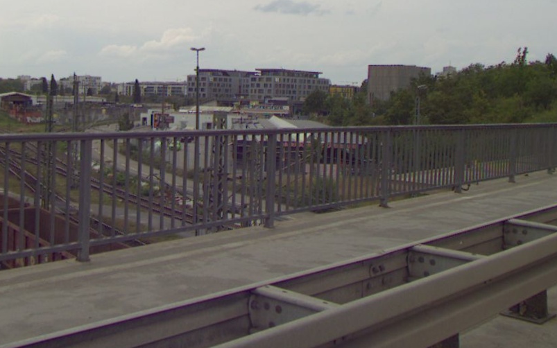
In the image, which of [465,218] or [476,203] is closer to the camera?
[465,218]

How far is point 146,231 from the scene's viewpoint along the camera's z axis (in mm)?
47205

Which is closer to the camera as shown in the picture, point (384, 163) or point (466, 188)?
point (384, 163)

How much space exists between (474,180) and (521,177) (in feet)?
4.26

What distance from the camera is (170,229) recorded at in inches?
1973

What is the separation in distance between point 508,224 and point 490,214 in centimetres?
65

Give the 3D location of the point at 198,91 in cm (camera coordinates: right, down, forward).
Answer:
(-510, -510, 4380)

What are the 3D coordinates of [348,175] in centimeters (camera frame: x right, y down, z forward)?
(77, 1, 826)

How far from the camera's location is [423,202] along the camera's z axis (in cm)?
951

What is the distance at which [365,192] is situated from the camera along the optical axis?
860 centimetres

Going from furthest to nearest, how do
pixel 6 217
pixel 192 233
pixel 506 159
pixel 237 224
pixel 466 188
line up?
1. pixel 237 224
2. pixel 192 233
3. pixel 6 217
4. pixel 506 159
5. pixel 466 188

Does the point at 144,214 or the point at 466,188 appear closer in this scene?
the point at 466,188

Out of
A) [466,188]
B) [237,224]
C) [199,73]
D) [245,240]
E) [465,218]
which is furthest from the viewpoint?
[237,224]

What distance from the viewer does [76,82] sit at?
213ft

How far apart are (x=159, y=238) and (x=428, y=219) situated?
39.6m

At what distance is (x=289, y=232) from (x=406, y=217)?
139 ft

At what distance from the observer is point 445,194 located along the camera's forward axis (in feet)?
34.5

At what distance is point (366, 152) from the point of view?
854 centimetres

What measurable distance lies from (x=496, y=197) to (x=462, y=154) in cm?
82

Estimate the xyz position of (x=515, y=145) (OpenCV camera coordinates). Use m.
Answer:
(3.96, -0.51, 12.75)

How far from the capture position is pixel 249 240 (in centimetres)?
4056

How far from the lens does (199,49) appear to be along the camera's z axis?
4344 cm

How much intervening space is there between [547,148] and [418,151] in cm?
565
